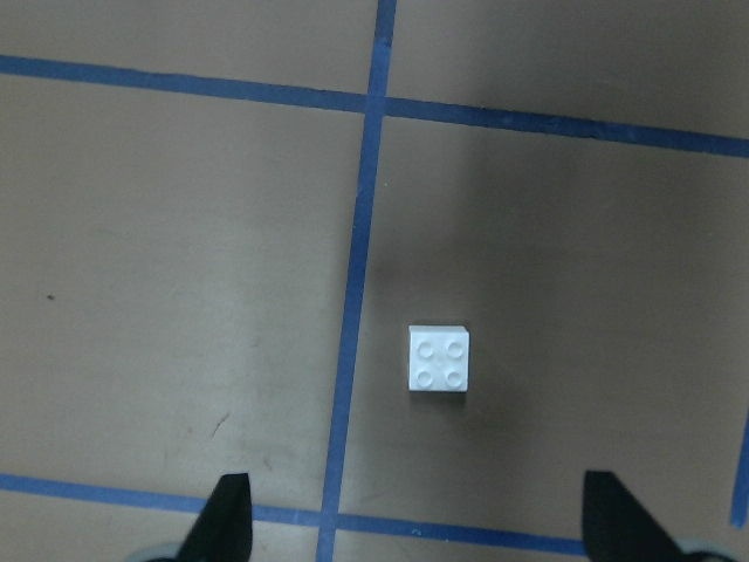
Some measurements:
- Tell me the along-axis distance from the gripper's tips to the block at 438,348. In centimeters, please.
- About 13.8 centimeters
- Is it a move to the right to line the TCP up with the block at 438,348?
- Yes
